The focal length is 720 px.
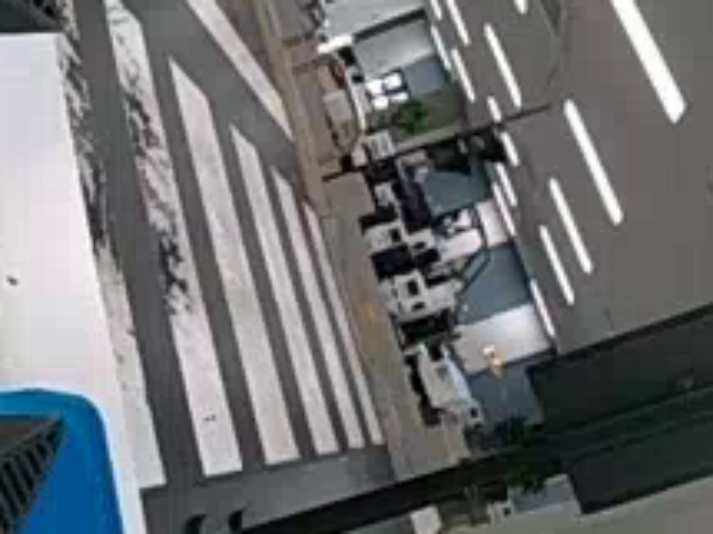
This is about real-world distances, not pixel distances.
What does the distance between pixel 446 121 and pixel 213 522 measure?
5.704m

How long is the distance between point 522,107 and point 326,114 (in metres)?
2.076

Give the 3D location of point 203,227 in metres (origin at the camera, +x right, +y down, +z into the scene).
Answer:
(-0.759, -0.200, 3.536)

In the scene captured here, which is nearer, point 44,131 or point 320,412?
point 44,131

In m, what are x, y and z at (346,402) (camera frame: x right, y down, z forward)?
(-0.083, 1.020, 5.529)

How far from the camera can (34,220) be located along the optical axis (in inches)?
24.55

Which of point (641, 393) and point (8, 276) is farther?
point (641, 393)

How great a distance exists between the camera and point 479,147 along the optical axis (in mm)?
7372

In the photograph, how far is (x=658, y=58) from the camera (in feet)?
14.581

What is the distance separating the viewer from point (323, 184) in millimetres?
7246

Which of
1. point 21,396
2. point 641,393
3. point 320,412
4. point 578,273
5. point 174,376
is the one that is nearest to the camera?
point 21,396

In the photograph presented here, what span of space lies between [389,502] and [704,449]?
2.274 feet

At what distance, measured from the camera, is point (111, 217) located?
8.367 feet

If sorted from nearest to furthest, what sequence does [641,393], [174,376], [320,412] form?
[641,393], [174,376], [320,412]

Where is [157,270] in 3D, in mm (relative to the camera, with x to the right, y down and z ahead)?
(-786, 11, 2809)

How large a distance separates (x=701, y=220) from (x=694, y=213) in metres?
0.072

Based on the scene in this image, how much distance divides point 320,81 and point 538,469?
6625 millimetres

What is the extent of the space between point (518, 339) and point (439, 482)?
23.335 feet

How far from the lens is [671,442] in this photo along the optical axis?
5.300ft

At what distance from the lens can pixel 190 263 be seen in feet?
10.490

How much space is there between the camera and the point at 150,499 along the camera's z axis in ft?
7.253

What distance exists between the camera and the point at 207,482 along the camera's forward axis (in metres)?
2.650

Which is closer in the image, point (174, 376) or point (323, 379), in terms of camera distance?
point (174, 376)
